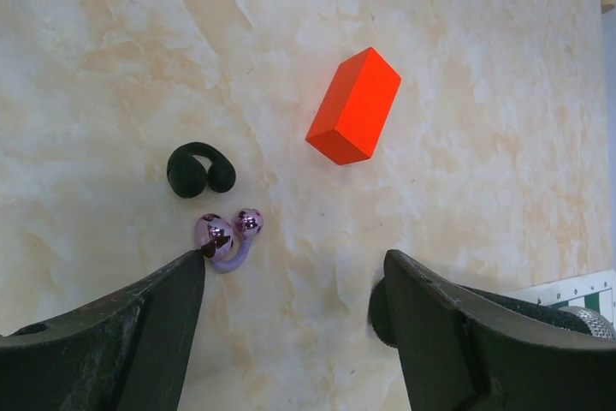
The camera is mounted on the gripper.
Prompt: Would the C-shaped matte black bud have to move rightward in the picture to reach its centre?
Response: yes

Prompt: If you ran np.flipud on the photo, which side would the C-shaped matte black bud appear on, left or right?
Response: left

